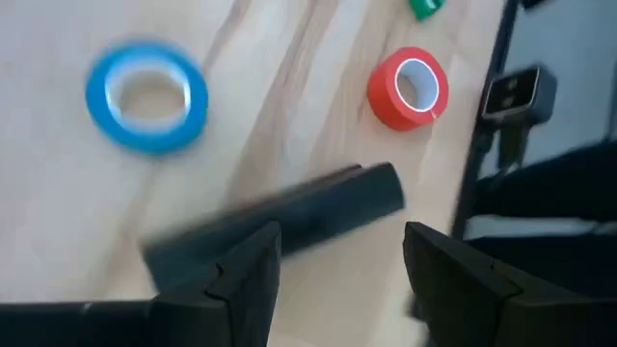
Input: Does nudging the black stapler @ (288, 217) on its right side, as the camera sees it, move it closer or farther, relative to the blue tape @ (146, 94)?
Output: closer
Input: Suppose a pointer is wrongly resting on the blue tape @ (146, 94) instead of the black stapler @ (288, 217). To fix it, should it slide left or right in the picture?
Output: right
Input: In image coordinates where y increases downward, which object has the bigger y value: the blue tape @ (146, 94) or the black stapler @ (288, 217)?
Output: the black stapler
